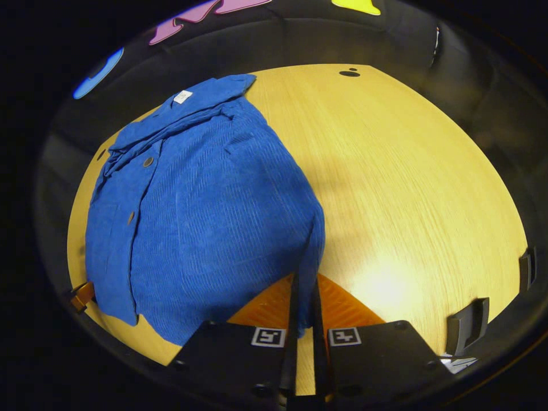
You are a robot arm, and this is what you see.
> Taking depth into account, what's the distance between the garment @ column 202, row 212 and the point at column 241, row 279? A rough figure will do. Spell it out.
Nine centimetres
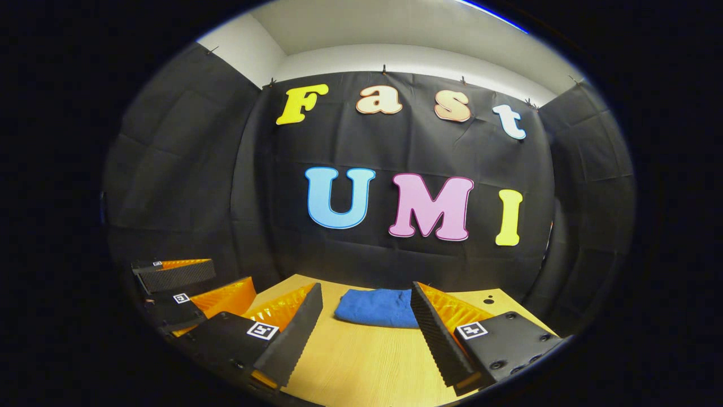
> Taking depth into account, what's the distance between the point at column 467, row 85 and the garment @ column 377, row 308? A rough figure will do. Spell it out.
One hundred thirty-four centimetres
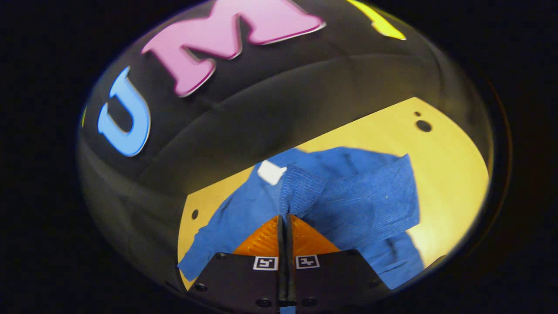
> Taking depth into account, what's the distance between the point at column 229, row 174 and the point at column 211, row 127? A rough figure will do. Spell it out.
Twenty-five centimetres
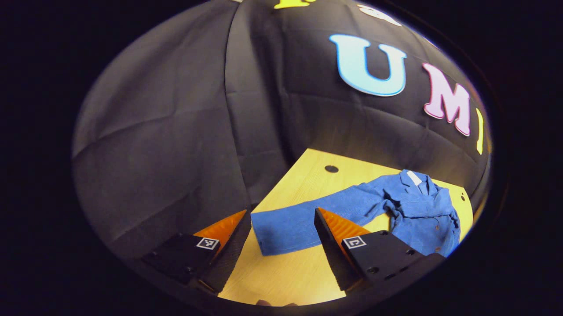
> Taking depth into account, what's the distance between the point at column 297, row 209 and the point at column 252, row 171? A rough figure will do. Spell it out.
Fifty-two centimetres
